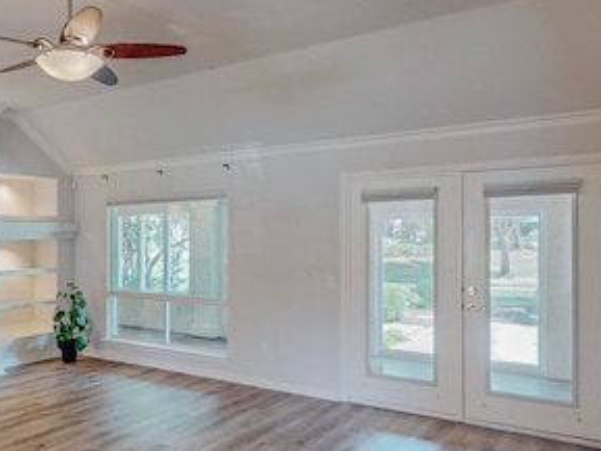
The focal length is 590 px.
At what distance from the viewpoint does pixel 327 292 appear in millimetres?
6018

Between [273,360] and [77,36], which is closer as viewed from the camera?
[77,36]

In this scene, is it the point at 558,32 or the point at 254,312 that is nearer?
the point at 558,32

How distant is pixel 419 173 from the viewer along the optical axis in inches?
222

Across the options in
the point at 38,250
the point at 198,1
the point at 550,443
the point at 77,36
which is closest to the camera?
the point at 77,36

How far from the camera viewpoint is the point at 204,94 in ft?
18.4

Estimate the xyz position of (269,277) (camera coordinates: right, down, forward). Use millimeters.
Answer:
(-377, 552, 6319)

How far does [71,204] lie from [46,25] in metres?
4.02

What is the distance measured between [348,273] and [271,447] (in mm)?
1969

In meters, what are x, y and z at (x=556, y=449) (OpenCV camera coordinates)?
(1.85, 1.70, 4.96)

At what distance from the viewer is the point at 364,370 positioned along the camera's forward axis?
5.84 metres

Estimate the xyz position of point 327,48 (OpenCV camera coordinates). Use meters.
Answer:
(0.16, -1.39, 4.83)

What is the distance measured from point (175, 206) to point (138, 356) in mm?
1941

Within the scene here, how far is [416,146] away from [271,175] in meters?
1.49

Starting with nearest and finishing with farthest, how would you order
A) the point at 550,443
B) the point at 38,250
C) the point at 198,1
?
the point at 198,1, the point at 550,443, the point at 38,250

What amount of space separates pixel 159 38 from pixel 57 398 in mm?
3569

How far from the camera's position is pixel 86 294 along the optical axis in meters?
7.43

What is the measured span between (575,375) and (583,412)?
0.28m

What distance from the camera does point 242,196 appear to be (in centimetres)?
646

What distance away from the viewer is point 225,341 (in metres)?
6.74

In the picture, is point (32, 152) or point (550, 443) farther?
point (32, 152)

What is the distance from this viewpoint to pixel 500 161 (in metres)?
5.36

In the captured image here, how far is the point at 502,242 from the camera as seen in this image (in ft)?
17.7
